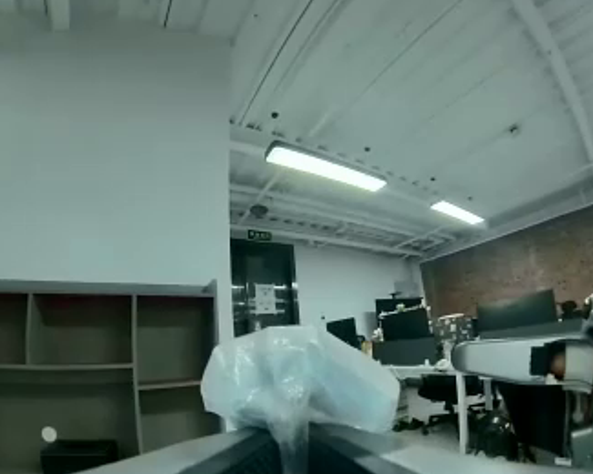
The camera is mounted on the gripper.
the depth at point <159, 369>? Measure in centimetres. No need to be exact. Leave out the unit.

77

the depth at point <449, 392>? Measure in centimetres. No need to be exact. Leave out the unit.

214

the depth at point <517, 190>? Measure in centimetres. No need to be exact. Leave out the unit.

359

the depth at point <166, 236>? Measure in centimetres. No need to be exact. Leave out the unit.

97

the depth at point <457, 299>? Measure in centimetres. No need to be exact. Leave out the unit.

470

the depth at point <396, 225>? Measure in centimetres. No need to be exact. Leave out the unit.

424

